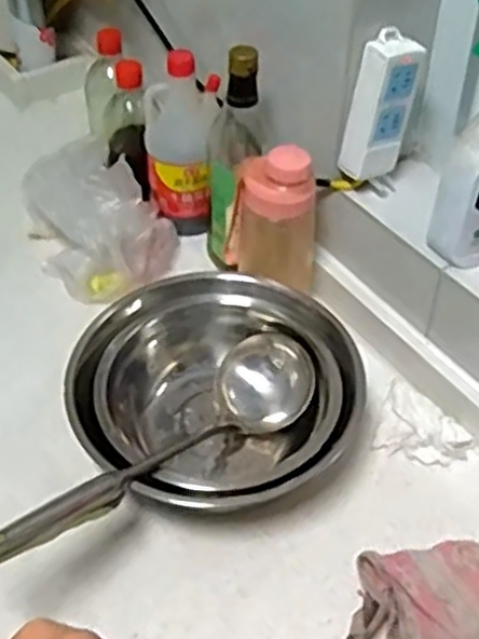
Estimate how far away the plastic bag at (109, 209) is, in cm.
90.1
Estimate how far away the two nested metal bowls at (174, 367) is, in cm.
70.5
